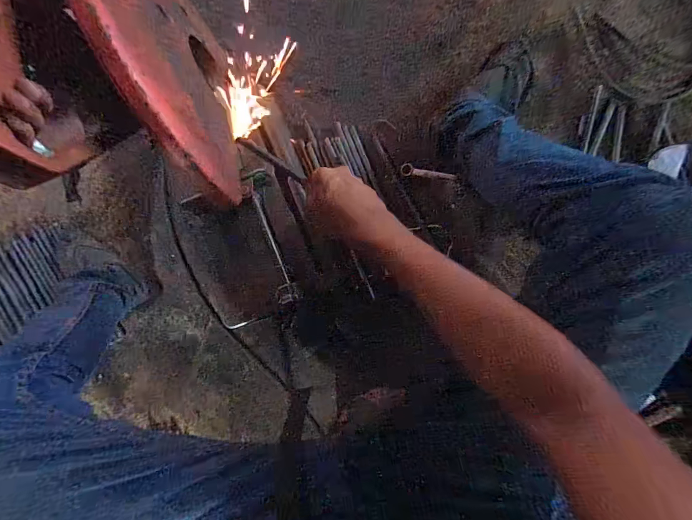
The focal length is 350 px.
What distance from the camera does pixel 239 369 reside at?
0.761 m

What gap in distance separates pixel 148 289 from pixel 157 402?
251 millimetres

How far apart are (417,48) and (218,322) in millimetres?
728

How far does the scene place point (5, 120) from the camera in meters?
0.237

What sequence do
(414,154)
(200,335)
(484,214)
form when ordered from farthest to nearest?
(200,335), (414,154), (484,214)

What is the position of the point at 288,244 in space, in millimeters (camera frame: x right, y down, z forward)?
(-110, -29, 676)

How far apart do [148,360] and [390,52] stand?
86.0cm

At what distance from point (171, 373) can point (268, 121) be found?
58.3cm

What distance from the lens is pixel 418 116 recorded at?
702mm

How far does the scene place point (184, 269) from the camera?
0.777 meters

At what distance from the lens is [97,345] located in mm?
766

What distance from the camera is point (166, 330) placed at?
787mm

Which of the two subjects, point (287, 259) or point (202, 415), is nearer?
point (287, 259)

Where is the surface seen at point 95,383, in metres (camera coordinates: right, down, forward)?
(-0.545, 0.269, 0.765)

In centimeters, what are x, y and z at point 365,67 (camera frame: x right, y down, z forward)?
(4.3, -42.2, 77.0)

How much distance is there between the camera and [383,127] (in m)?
0.720

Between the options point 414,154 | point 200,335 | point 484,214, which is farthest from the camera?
point 200,335

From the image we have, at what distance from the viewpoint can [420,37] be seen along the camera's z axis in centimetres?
73.1

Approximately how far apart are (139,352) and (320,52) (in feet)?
2.541

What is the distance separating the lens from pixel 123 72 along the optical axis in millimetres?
270

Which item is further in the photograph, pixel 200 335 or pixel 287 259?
pixel 200 335

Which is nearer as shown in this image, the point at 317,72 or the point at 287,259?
the point at 287,259

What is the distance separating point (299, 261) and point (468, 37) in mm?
557
